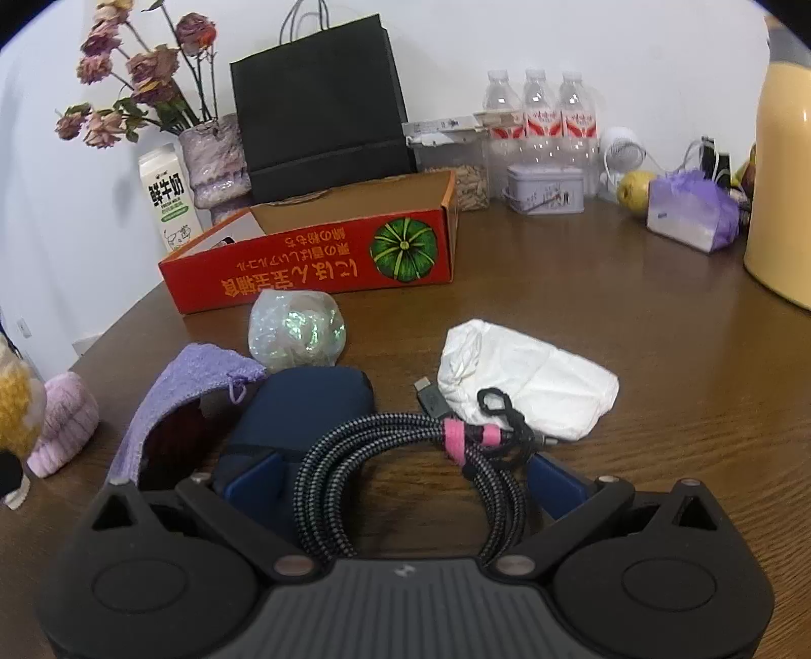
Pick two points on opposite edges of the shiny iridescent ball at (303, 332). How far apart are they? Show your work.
True size: about 6.4 cm
Edges: (248, 330), (347, 334)
Size in the image = sqrt((347 - 248)^2 + (334 - 330)^2) = 99 px
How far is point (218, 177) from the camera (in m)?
0.493
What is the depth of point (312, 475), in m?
0.127
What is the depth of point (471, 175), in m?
0.489
